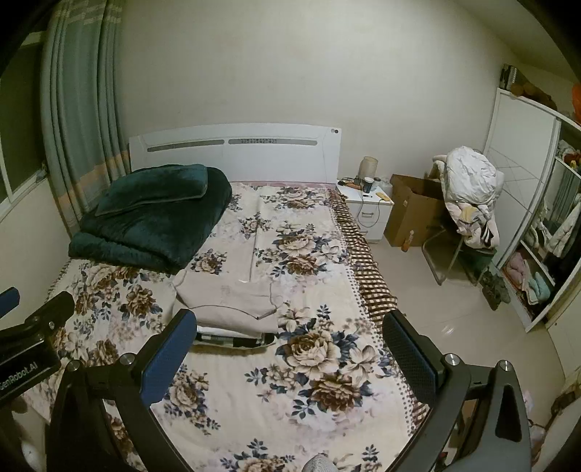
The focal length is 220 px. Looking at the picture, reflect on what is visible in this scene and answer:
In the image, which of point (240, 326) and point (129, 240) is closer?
point (240, 326)

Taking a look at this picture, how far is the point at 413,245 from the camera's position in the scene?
6.240ft

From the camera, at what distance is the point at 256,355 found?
0.661 metres

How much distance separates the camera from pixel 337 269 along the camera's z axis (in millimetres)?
987

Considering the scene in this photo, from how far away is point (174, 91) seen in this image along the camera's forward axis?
4.091 feet

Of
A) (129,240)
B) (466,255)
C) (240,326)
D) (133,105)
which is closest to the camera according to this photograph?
(240,326)

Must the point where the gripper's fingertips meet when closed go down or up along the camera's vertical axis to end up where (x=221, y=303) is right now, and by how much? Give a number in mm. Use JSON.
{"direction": "down", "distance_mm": 124}

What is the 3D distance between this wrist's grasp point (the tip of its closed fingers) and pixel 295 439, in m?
0.597

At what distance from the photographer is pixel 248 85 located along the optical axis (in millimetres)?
1309

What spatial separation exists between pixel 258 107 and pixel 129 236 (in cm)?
125.8

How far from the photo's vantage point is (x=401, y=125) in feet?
5.026

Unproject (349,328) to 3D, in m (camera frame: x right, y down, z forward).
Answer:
(0.227, 0.291, 0.750)

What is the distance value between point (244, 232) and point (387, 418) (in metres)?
1.045

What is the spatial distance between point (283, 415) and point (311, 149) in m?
1.677

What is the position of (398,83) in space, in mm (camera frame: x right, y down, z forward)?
(913, -1345, 1291)

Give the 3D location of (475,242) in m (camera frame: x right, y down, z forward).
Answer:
(1.378, -0.040, 1.202)

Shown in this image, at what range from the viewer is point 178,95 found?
1276 millimetres

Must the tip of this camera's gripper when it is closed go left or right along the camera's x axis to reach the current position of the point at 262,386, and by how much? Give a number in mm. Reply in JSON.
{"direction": "left", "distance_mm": 74}

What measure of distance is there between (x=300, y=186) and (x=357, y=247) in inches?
29.35

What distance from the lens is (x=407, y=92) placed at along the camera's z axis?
1335mm

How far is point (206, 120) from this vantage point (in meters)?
1.447

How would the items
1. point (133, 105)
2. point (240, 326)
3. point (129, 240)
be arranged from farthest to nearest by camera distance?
point (133, 105) → point (129, 240) → point (240, 326)

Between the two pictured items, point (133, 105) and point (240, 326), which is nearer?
point (240, 326)

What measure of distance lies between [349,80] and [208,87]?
3.497 feet

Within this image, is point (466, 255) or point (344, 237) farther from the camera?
point (466, 255)

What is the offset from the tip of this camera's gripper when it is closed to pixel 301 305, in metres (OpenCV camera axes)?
(0.054, 0.181, 0.698)

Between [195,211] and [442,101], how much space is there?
7.305 feet
